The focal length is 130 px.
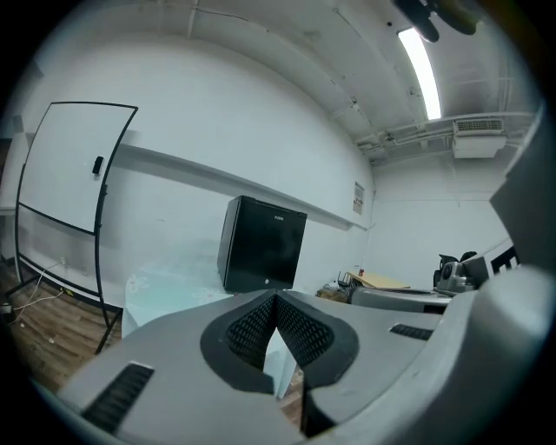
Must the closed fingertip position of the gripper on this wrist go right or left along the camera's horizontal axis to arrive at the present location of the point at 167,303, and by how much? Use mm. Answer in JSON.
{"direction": "left", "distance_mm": 430}

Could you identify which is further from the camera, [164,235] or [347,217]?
[347,217]

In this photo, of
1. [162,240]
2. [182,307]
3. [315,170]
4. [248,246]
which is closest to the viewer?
[182,307]

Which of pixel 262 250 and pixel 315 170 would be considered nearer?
pixel 262 250

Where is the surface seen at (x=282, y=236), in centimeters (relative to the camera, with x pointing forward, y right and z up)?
(69.1, 2.2, -7.4)

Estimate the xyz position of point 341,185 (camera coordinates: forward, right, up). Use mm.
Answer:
(1837, 959, 568)

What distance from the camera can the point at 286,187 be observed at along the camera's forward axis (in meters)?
1.301

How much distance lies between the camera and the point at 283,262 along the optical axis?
27.82 inches

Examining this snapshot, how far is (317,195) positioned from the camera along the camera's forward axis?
1552 mm

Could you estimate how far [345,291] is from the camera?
1.810 metres

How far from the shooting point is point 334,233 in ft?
6.580

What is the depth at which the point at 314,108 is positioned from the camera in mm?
1498

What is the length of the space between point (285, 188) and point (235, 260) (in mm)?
928

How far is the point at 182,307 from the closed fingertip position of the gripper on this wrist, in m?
0.531

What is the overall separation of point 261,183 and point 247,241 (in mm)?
712

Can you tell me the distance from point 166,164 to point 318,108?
2.071 m

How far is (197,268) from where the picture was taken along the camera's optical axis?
29.37 inches

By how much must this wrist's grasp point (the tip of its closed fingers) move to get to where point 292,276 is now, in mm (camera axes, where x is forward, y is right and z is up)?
(634, 74, -267)

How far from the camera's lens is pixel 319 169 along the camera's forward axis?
5.088 ft

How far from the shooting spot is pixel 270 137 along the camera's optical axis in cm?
117.2

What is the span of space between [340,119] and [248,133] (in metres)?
1.731

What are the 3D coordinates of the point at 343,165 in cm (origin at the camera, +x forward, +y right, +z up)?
(186.4, 103.2, 91.3)

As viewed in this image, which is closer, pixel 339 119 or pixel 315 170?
pixel 315 170

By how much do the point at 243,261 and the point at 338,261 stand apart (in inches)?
78.66

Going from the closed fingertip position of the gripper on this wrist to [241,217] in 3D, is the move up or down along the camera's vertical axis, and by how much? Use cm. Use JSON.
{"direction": "up", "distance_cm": 7.7}

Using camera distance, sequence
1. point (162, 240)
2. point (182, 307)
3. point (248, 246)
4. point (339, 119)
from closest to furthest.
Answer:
point (182, 307) < point (248, 246) < point (162, 240) < point (339, 119)

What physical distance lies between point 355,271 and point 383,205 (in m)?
1.492
